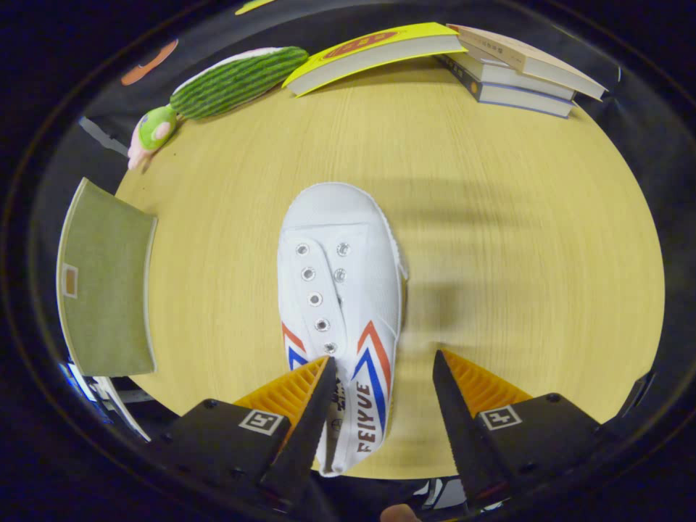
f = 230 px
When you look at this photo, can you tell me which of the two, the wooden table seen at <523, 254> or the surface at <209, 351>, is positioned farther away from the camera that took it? the surface at <209, 351>
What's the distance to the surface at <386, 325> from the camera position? 13.9 cm
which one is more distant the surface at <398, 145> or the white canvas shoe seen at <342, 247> the surface at <398, 145>
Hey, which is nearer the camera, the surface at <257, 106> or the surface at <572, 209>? the surface at <572, 209>
